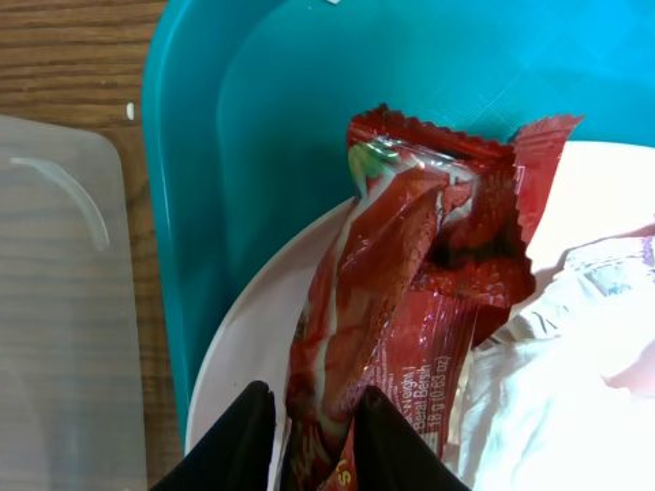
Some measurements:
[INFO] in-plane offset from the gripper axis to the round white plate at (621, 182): right: 70 mm and up: 42 mm
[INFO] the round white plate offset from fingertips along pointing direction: 25 mm
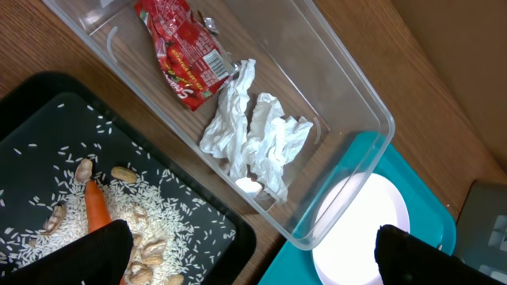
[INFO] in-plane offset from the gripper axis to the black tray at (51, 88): left: 197 mm and up: 11 mm
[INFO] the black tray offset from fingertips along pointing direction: 175 mm
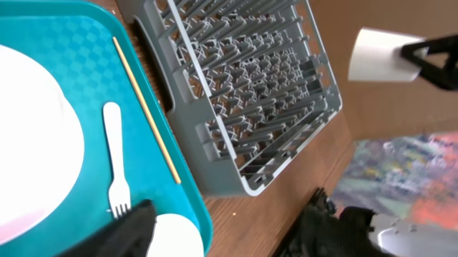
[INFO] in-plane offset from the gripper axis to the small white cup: right: 206 mm and up: 13 mm
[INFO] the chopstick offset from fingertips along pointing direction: 270 mm
